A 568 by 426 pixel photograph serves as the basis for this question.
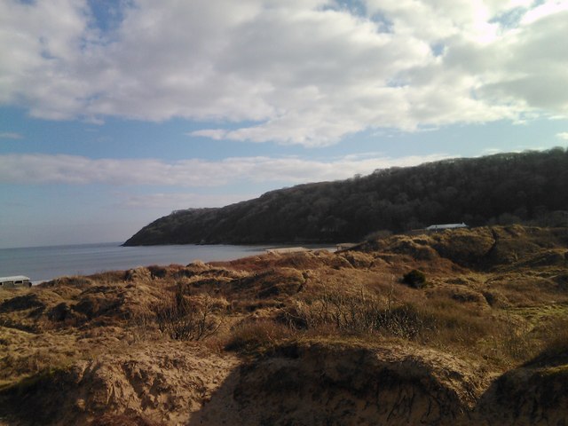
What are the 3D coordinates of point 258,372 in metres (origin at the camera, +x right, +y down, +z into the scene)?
(-0.48, 3.04, 8.27)

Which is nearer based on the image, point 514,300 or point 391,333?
point 391,333

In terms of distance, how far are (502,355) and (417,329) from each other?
241 cm

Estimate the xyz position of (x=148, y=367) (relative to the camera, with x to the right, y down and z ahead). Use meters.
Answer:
(-2.54, 2.90, 8.12)

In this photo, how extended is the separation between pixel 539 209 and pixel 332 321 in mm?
81235

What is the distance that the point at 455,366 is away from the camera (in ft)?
22.6

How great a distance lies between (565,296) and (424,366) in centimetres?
1643

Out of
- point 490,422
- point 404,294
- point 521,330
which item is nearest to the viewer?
point 490,422

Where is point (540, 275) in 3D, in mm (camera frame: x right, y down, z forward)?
(14554, 3557, 24625)

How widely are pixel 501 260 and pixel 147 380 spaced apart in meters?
31.4

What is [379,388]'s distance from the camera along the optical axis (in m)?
7.07

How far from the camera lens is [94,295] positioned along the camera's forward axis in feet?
69.3

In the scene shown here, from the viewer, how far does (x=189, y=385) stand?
26.5 ft

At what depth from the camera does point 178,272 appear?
32.9 meters

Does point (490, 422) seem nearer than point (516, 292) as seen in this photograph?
Yes

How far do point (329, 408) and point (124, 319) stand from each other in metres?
13.2

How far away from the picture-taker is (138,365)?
26.7ft

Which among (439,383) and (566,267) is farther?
(566,267)

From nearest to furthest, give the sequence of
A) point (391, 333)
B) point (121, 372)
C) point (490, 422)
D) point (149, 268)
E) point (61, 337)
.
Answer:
1. point (490, 422)
2. point (121, 372)
3. point (391, 333)
4. point (61, 337)
5. point (149, 268)

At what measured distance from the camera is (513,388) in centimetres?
623

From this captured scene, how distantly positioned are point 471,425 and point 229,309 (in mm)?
14155

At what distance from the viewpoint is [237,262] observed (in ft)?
135

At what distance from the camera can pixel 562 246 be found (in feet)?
113
